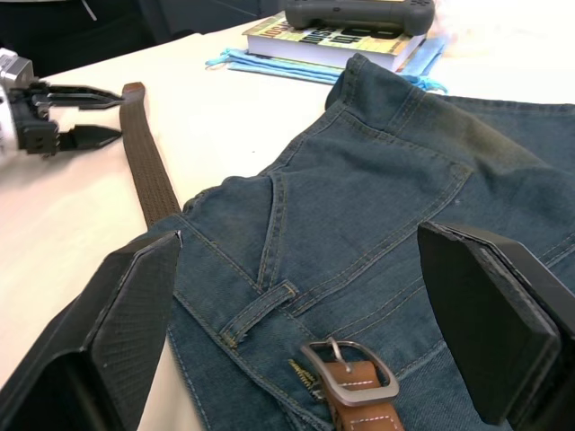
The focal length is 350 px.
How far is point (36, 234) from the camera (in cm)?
30.5
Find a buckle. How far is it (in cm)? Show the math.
Location: (352, 373)
Opposite edges: (323, 341), (379, 402)
Apparent span = √((379 - 323)² + (402 - 341)²) = 83 px
Actual span ≈ 4.0 cm
Distance = focal length · actual span / apparent span = 350 · 4.0 / 83 = 16.9 cm
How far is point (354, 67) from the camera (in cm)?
34.0
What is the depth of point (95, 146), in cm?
39.2
